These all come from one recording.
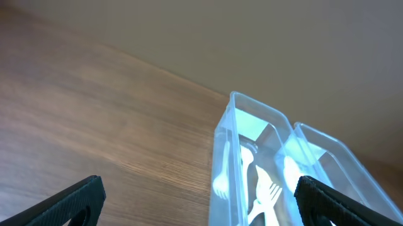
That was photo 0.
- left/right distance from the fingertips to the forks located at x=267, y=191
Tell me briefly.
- Roughly 0.118 m right for the forks located at x=267, y=191.
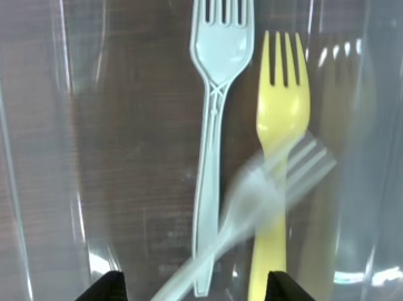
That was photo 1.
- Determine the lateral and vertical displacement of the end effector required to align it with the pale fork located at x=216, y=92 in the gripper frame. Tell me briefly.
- The move is 0.008 m right and 0.026 m up.
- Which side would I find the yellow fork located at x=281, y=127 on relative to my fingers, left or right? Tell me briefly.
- Hmm, right.
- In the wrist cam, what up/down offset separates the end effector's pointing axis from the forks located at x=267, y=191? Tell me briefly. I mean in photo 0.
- 0.214 m down in the tool frame.
